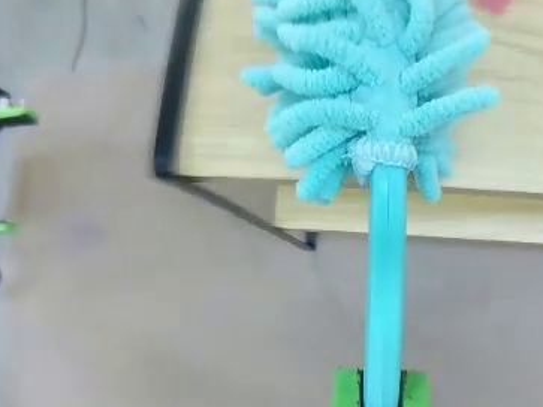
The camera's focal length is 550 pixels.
Give me the depth of the teal fluffy duster near (364, 36).
a) 140 millimeters
b) 82 millimeters
c) 241 millimeters
=> a
Estimate the extra distance from the camera to point (100, 123) compared with point (539, 57).
a) 474 millimeters
b) 4690 millimeters
c) 1018 millimeters
d) 2185 millimeters
=> a
Who is nearer to the camera, point (114, 219) or point (226, 18)?
a) point (114, 219)
b) point (226, 18)
=> b
Camera distance of point (36, 341)?
a) 350 millimeters
b) 1321 millimeters
c) 680 millimeters
=> c
Could you work out the distance between point (226, 18) and the teal fluffy duster near (364, 36)?
a) 199 millimeters
b) 138 millimeters
=> b
